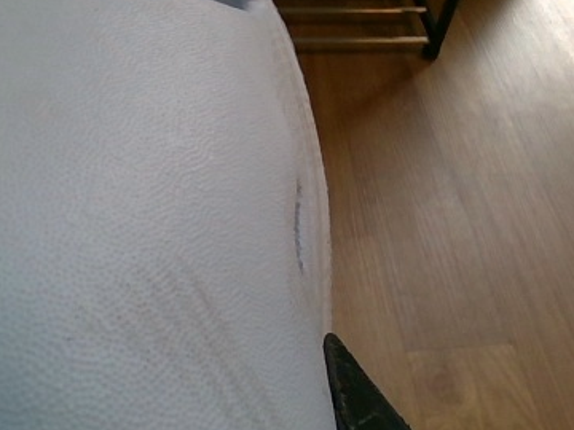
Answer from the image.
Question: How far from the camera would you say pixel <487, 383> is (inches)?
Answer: Looks like 21.7 inches.

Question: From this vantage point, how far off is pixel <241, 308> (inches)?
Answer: About 2.6 inches.

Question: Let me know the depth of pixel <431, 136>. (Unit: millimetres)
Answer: Approximately 720 millimetres.

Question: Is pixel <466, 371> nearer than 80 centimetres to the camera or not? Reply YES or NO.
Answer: YES

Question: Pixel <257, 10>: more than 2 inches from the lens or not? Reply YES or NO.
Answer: YES

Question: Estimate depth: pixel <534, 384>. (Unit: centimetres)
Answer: It's roughly 55.4 centimetres from the lens.

